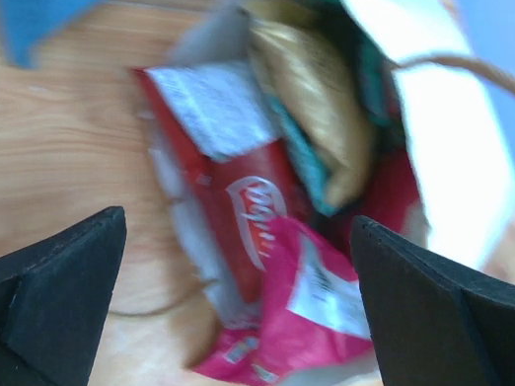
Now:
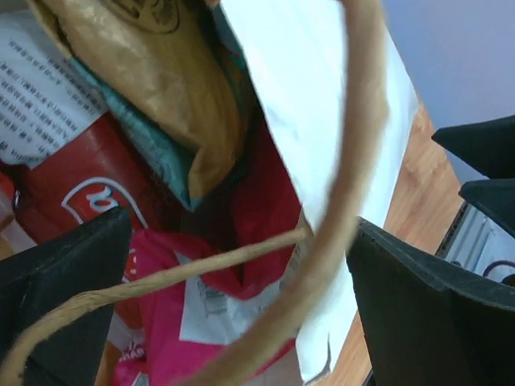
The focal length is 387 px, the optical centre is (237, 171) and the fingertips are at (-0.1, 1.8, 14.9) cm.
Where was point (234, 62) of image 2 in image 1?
[371, 120]
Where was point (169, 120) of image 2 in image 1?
[328, 146]
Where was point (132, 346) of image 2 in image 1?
[237, 318]
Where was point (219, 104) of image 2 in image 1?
[361, 143]
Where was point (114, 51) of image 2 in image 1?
[308, 95]
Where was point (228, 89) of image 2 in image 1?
[367, 135]
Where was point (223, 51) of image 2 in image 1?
[366, 111]
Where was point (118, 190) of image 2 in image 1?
[273, 190]
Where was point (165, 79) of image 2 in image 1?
[332, 118]
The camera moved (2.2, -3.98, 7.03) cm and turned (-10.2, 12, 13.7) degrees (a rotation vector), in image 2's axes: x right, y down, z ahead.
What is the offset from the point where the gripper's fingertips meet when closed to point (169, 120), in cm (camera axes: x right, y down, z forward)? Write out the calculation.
Match in image 1: (328, 146)
Lens distortion: small
With the camera's turn undone = (328, 146) rotated by (10.2, -12, -13.7) degrees = (231, 66)
Disparity in x = 231 - 169 = 62 px
Pixels from centre = 231 - 237 = -6 px
Depth = (focal length * move right - pixels from centre * move ahead) / disparity = (387 * 2.2 - (-6) * 7.03) / 62 = (851.4 - (-42.18)) / 62 = 893.58 / 62 = 14.4 cm
Right of the camera = (x - centre x) * depth / focal length = (169 - 237) * 14.4 / 387 = -2.5 cm
Down from the camera = (y - centre y) * depth / focal length = (120 - 171) * 14.4 / 387 = -1.9 cm
From the fingertips = (right, down, depth) - fingertips = (-2.5, -1.9, 14.4) - (-0.1, 1.8, 14.9) = (-2.4, -3.7, -0.5) cm
Between the fingers? no
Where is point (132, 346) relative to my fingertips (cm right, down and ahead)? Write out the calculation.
Match in image 1: (237, 318)
Lens distortion: small
With the camera's turn undone = (237, 318) rotated by (10.2, -12, -13.7) degrees = (183, 251)
Disparity in y = 251 - 346 = -95 px
Pixels from centre = 251 - 171 = 80 px
Depth = (focal length * move down - pixels from centre * move ahead) / disparity = (387 * (-3.98) - 80 * 7.03) / (-95) = (-1540.26 - 562.4) / (-95) = -2102.66 / (-95) = 22.1 cm
Right of the camera = (x - centre x) * depth / focal length = (132 - 237) * 22.1 / 387 = -6.0 cm
Down from the camera = (y - centre y) * depth / focal length = (346 - 171) * 22.1 / 387 = 10.0 cm
From the fingertips = (right, down, depth) - fingertips = (-6.0, 10.0, 22.1) - (-0.1, 1.8, 14.9) = (-5.9, 8.2, 7.2) cm
Between the fingers? no
